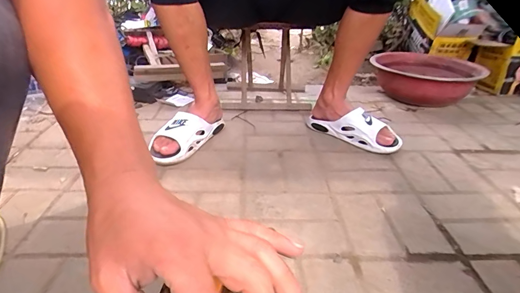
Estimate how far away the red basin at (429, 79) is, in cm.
119.4
